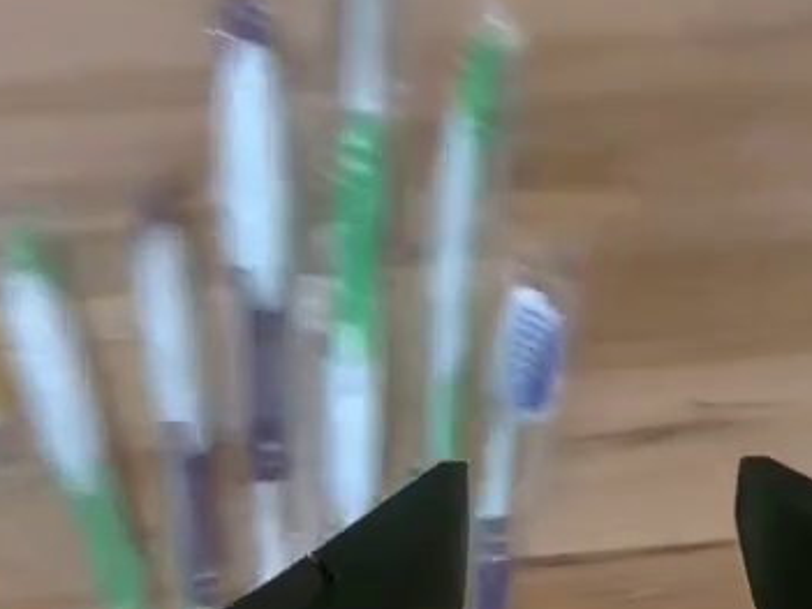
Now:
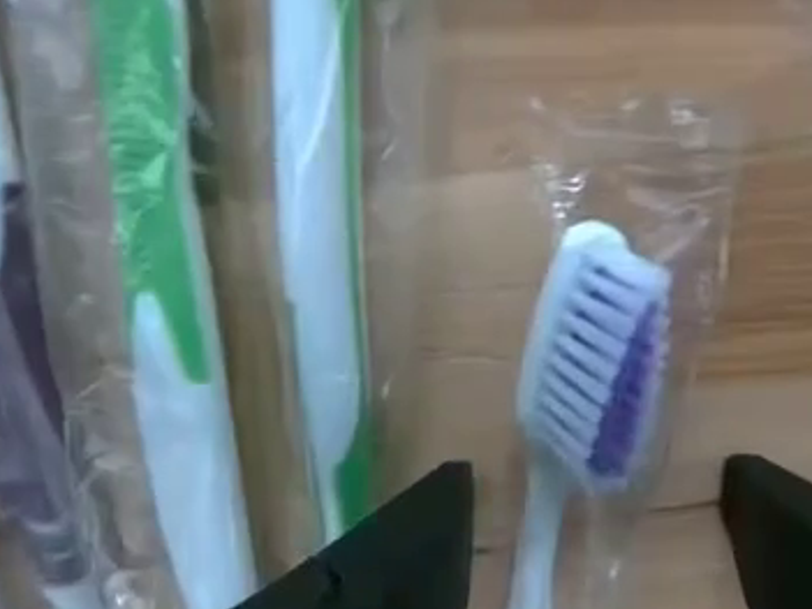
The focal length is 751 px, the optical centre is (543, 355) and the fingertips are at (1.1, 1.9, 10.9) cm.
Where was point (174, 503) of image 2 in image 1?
[341, 436]
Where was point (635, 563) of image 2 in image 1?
[555, 468]
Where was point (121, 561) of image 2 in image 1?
[307, 470]
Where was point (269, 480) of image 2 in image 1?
[407, 409]
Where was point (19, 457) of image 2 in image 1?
[268, 410]
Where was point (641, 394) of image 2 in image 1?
[552, 373]
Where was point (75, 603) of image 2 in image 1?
[272, 495]
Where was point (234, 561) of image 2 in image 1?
[371, 472]
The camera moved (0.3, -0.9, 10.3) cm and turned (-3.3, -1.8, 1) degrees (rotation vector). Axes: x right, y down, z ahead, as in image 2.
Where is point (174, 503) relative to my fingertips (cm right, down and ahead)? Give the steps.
Match in image 1: (341, 436)
Lens distortion: small
Corrected for the turn = (341, 436) rotated by (3.3, 1.8, -1) degrees = (368, 395)
Parallax in x = 368 - 174 = 194 px
Pixels from centre = 368 - 543 = -175 px
Depth = (focal length * move right - pixels from centre * move ahead) / parallax = (751 * 0.3 - (-175) * 10.3) / 194 = (225.3 - (-1802.5)) / 194 = 2027.8 / 194 = 10.5 cm
Right of the camera = (x - centre x) * depth / focal length = (174 - 543) * 10.5 / 751 = -5.2 cm
Down from the camera = (y - centre y) * depth / focal length = (503 - 355) * 10.5 / 751 = 2.1 cm
From the fingertips = (right, down, depth) - fingertips = (-5.2, 2.1, 10.5) - (1.1, 1.9, 10.9) = (-6.3, 0.2, -0.4) cm
If I closed now, would that point be between the fingertips? no
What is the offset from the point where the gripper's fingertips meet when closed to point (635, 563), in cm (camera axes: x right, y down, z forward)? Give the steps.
Match in image 1: (555, 468)
Lens distortion: small
Corrected for the turn = (555, 468) rotated by (3.3, 1.8, -1) degrees = (580, 424)
Parallax in y = 424 - 563 = -139 px
Pixels from centre = 424 - 355 = 69 px
Depth = (focal length * move down - pixels from centre * move ahead) / parallax = (751 * (-0.9) - 69 * 10.3) / (-139) = (-675.9 - 710.7) / (-139) = -1386.6 / (-139) = 10.0 cm
Right of the camera = (x - centre x) * depth / focal length = (635 - 543) * 10.0 / 751 = 1.2 cm
Down from the camera = (y - centre y) * depth / focal length = (563 - 355) * 10.0 / 751 = 2.8 cm
From the fingertips = (right, down, depth) - fingertips = (1.2, 2.8, 10.0) - (1.1, 1.9, 10.9) = (0.1, 0.9, -0.9) cm
If I closed now, would that point be between the fingertips? yes
